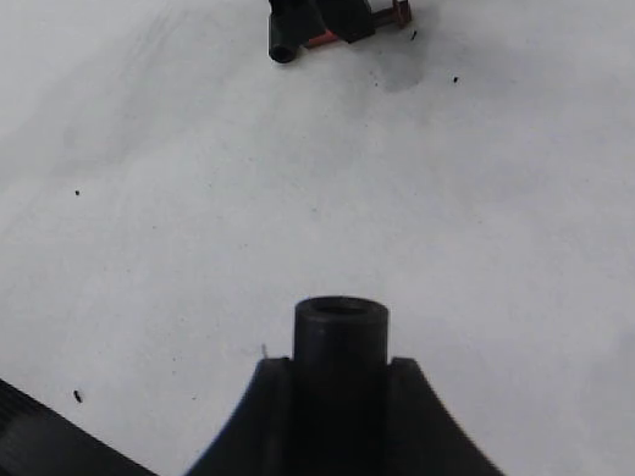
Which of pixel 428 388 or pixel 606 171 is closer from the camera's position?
pixel 428 388

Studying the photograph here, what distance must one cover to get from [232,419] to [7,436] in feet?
0.958

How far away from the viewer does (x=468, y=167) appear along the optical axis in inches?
12.63

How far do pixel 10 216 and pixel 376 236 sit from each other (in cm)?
25.0

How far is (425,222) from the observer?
1.036ft

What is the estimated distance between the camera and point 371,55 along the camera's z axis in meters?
0.368

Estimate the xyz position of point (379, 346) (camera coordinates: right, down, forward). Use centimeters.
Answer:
(1.1, 1.9, 10.5)

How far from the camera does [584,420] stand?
25.9cm

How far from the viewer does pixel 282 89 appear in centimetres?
37.9

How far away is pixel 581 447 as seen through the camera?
0.256m

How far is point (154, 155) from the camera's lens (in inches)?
15.27

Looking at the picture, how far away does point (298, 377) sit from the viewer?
0.101 m

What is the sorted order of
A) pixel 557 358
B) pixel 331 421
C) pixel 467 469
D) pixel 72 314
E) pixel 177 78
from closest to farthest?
pixel 467 469 < pixel 331 421 < pixel 557 358 < pixel 72 314 < pixel 177 78

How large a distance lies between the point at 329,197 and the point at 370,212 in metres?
0.027

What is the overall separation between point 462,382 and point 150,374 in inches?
6.52

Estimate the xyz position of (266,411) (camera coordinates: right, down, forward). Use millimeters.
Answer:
(-7, 25, 88)

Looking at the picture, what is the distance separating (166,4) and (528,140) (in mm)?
286

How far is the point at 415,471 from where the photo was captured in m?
0.074

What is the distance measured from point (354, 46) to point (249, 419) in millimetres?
326

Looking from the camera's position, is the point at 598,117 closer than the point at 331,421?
No

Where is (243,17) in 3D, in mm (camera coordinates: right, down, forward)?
(-52, -154, 414)

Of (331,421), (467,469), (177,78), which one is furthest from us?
(177,78)

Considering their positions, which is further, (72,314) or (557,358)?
(72,314)
